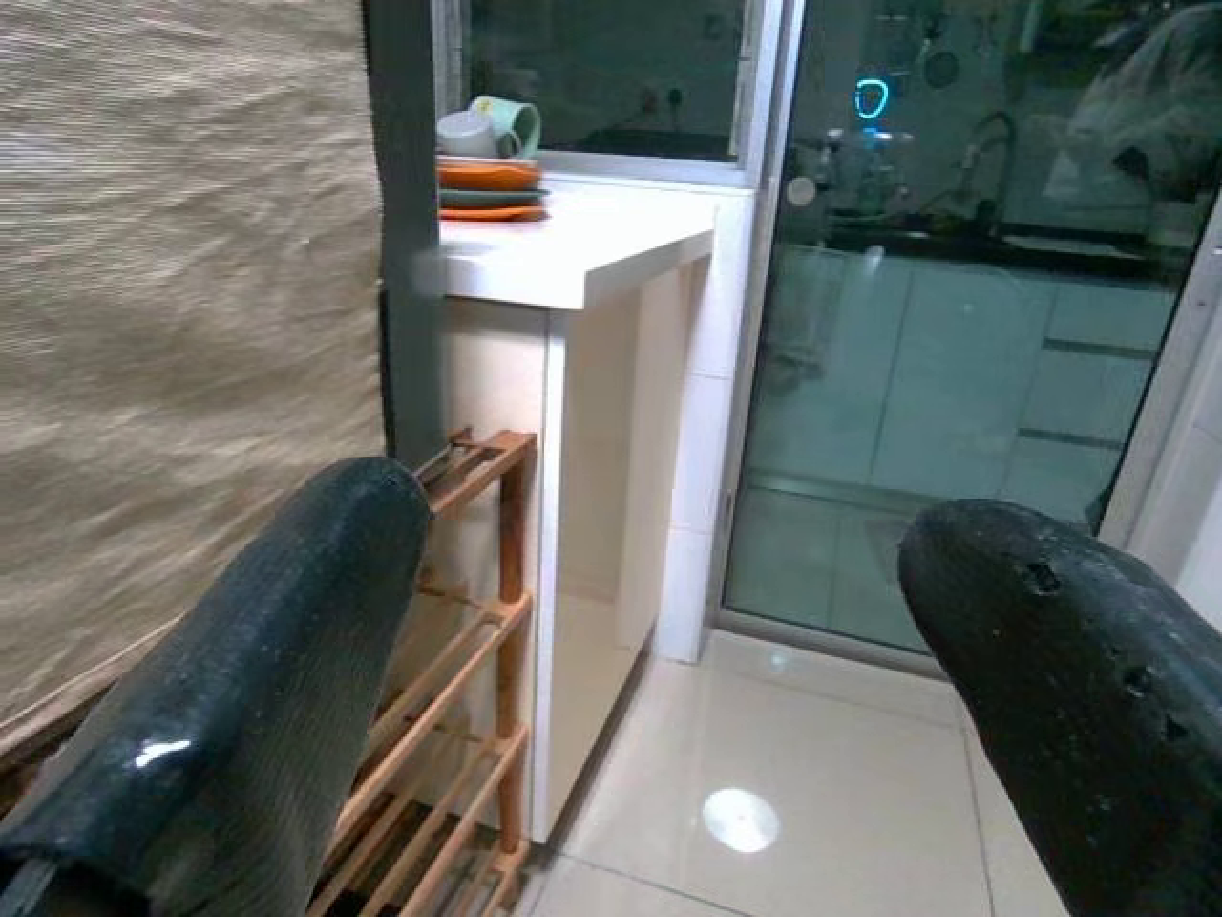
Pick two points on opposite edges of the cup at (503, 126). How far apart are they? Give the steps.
True size ≈ 6.3 cm
Edges: (499, 149), (509, 100)
Apparent size = √((509 − 499)² + (149 − 100)²) = 50 px
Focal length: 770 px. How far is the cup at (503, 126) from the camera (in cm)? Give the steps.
Distance from the camera = focal length × true size / apparent size = 770 × 6.3 / 50 = 97.0 cm
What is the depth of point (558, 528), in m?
0.767
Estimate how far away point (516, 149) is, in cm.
102.4
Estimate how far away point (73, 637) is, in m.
0.322
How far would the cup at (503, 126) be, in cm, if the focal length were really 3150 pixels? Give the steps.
Distance from the camera = focal length × true size / apparent size = 3150 × 6.3 / 50 = 396.9 cm
